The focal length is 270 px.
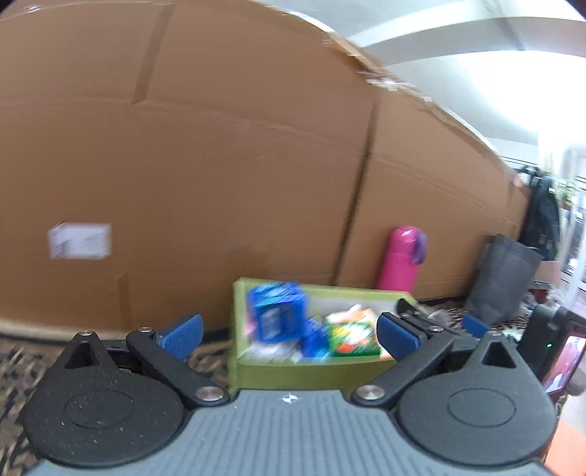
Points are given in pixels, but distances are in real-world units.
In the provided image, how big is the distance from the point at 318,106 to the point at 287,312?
0.871ft

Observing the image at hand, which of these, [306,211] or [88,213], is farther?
[306,211]

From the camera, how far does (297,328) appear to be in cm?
31.1

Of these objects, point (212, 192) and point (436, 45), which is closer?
point (212, 192)

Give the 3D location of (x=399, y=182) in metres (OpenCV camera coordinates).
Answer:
(0.195, -0.119, 0.448)

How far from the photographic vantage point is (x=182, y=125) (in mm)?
281

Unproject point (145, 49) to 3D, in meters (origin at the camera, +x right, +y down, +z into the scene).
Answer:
(-0.174, -0.241, 0.228)

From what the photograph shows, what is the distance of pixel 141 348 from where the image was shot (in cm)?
7.9

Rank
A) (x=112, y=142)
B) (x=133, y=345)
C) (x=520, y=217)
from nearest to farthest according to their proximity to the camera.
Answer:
(x=133, y=345) < (x=112, y=142) < (x=520, y=217)

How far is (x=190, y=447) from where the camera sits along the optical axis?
4.1cm

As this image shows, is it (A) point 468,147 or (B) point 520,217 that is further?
(B) point 520,217

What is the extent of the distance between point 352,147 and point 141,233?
307 millimetres

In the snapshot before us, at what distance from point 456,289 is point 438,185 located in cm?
35.3

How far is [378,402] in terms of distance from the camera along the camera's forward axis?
0.185 ft

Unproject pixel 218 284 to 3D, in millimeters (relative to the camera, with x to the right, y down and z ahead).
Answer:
(-98, 48, 369)

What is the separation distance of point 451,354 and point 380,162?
0.389 m

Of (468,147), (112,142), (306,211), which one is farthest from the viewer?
(468,147)

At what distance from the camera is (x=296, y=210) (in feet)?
1.216

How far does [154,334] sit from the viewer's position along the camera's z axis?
0.305 ft

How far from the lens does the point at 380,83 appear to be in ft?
1.123

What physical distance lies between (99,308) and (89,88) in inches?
11.75

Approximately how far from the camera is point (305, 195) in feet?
1.202

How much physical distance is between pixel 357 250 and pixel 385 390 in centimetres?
40.8
